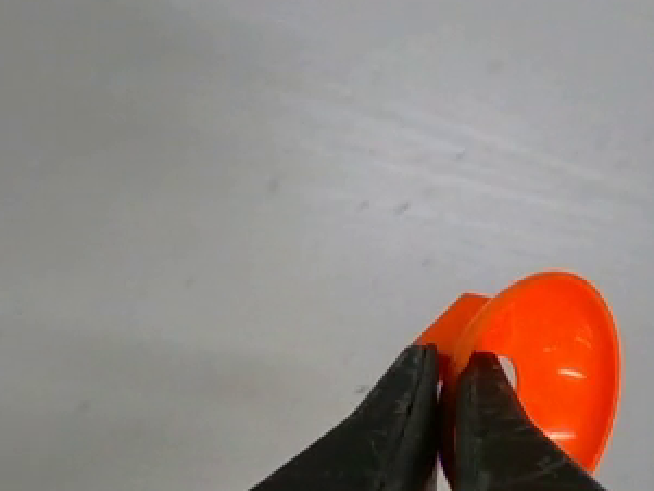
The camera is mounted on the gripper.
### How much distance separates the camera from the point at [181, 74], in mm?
275 mm

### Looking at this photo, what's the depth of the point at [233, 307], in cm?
27.7 cm

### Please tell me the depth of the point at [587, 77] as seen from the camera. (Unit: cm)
30.6 cm

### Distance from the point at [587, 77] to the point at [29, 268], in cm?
19.9 cm

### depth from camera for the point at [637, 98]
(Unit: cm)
31.1 cm

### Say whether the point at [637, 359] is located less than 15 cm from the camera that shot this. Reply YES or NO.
NO

